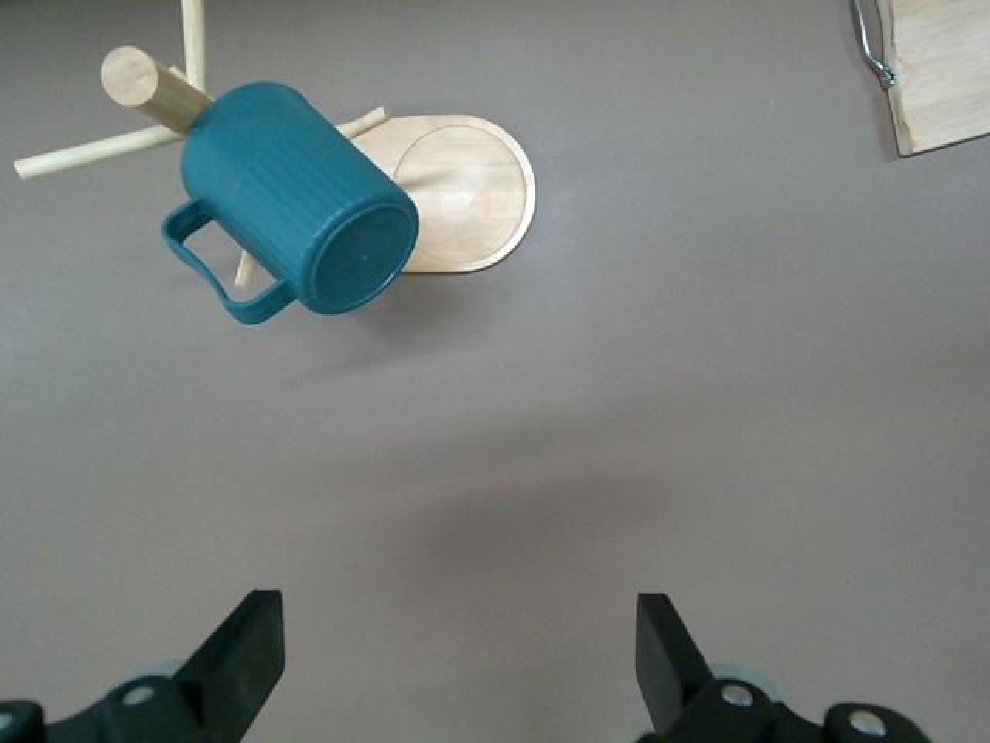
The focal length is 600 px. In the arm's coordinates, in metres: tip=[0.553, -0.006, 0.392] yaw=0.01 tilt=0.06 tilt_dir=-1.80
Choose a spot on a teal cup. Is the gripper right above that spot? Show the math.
Teal cup: pixel (269, 171)
Spot straight below the gripper: (495, 381)
Gap right in the image ≈ -0.096 m
Gap up in the image ≈ 0.142 m
Image right, in the arm's axes = (cos(yaw), sin(yaw)) = (cos(0.01), sin(0.01)) = (1.000, 0.010)
Image up, in the arm's axes = (-sin(yaw), cos(yaw)) = (-0.010, 1.000)
Move = gap right × image right + gap up × image up = -0.096 × (1.000, 0.010) + 0.142 × (-0.010, 1.000) = (-0.097, 0.141) m
Goal = tip + move = (0.553, -0.006) + (-0.097, 0.141) = (0.456, 0.135) m
Length of the move = √((-0.097)² + 0.141²) = 0.171 m
Lined up (within 0.02 m)? 0.171 ≥ 0.02, so no
